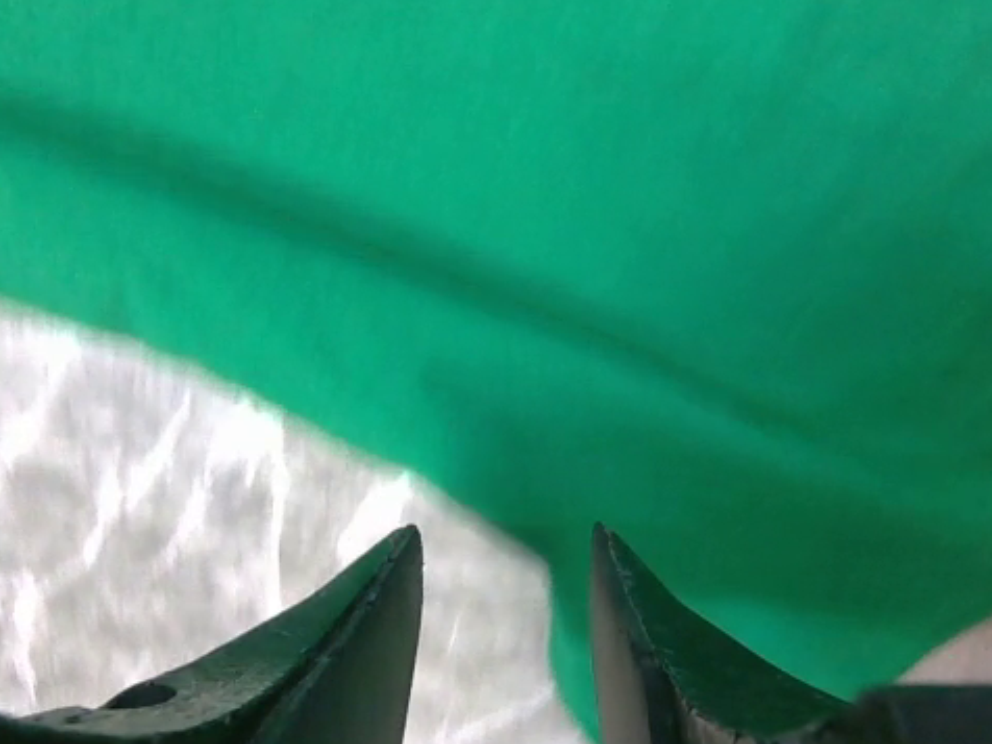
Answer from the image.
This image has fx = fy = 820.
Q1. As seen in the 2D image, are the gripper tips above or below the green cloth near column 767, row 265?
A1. Below.

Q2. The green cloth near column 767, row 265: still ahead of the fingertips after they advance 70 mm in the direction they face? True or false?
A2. False.

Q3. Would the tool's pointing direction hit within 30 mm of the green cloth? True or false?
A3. False.

